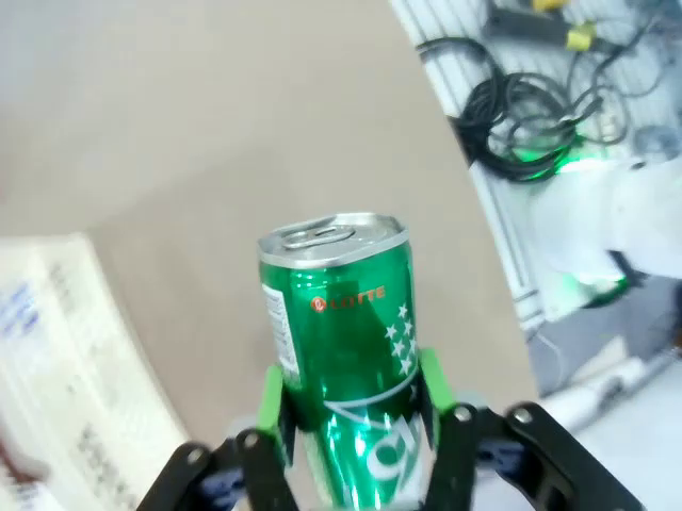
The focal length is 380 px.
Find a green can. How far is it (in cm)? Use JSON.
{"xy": [335, 272], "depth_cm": 10.5}
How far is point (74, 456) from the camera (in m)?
0.185
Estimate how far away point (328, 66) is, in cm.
30.7
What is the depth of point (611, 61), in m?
0.413
